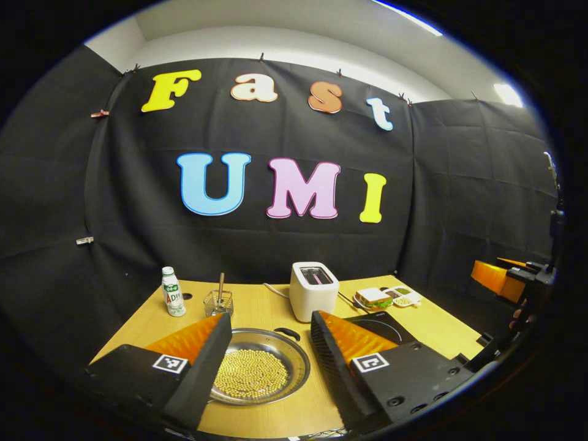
[INFO] the spot at pixel (342, 243) compared to the spot at pixel (211, 138), nearer: The spot at pixel (211, 138)
[INFO] the spot at pixel (332, 278) compared to the spot at pixel (223, 114), nearer: The spot at pixel (332, 278)
[INFO] the spot at pixel (251, 304) compared to the spot at pixel (296, 233), nearer: The spot at pixel (251, 304)
